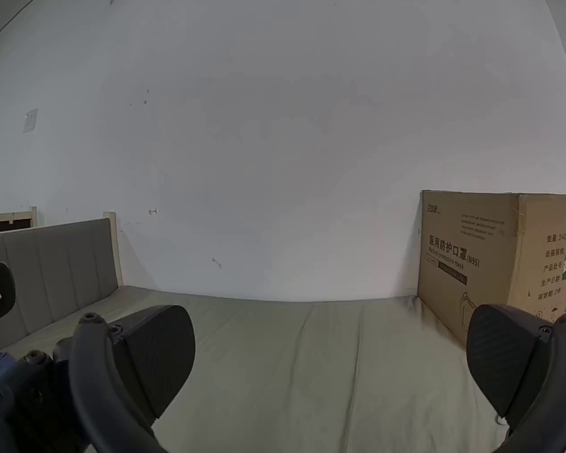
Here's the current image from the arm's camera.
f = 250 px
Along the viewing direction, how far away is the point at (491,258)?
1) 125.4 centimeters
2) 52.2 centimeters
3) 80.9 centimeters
2)
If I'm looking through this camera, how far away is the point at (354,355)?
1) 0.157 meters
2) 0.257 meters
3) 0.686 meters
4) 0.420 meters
3)
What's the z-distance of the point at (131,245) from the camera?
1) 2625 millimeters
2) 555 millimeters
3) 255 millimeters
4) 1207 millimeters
4)
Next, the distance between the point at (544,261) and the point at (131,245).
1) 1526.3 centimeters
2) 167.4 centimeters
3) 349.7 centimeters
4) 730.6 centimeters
2)
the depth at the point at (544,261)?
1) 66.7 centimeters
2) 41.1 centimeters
2)
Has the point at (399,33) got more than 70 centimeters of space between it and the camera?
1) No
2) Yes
2)
